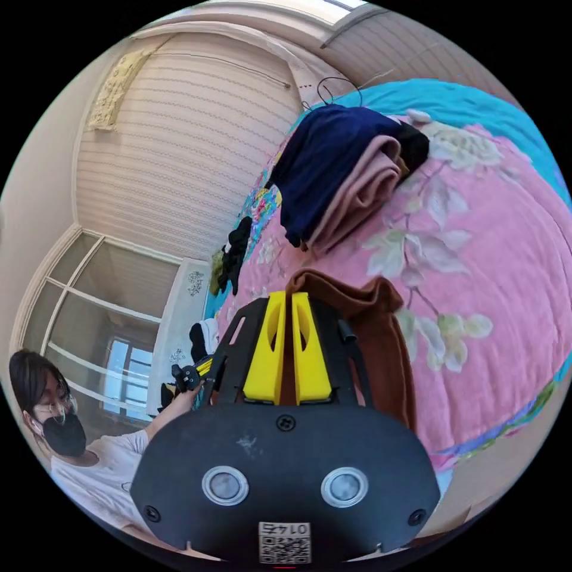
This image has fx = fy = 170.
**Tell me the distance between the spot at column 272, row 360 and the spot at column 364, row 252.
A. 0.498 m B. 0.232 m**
B

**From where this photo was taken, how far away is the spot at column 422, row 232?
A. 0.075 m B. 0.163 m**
B

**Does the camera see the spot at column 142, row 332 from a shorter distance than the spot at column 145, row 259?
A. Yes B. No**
B

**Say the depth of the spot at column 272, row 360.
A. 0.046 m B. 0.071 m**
B

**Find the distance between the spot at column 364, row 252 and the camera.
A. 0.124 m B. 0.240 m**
B

